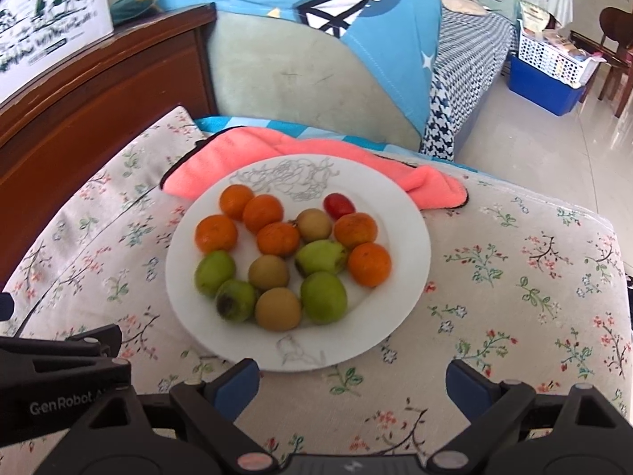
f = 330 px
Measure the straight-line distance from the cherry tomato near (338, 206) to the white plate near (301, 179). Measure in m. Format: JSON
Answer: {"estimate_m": 0.060}
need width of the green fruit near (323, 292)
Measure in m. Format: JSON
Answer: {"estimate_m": 0.028}
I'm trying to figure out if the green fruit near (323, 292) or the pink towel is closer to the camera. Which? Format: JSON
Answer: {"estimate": "green fruit"}
